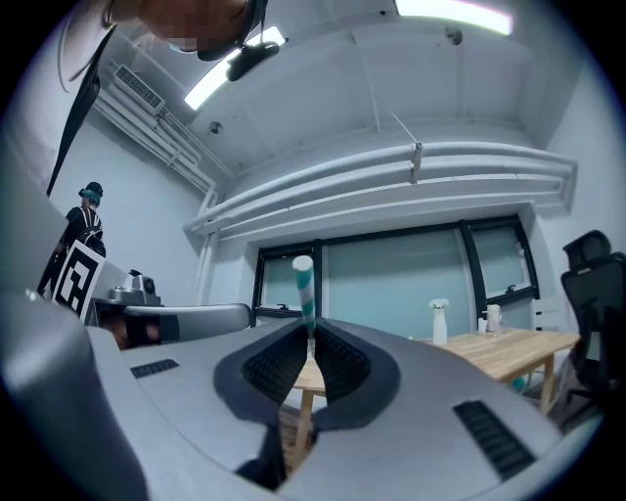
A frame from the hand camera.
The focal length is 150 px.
Question: What's the z-distance of the white vase seen at (439, 324) from the camera in meters? Round it.
Answer: 0.7

Question: As seen in the photo, which lies farther from the camera: point (327, 124) or point (372, 308)?
Answer: point (327, 124)

Question: Which of the two, point (289, 282) or point (380, 259), is further from the camera?
Answer: point (289, 282)

Question: Estimate the true distance between the white vase seen at (439, 324) and point (372, 308). [meters] Round it.
Answer: 0.7

